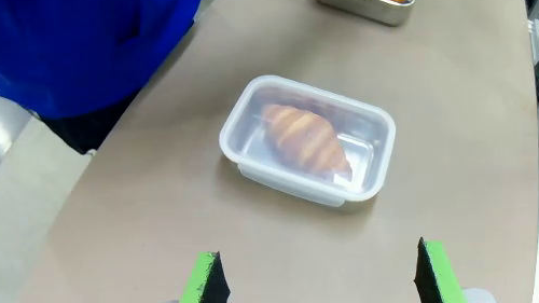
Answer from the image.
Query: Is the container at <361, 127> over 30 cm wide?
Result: No
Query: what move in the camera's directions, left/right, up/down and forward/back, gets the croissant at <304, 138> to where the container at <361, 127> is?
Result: Right 7.3 cm, up 1.4 cm and forward 3.1 cm
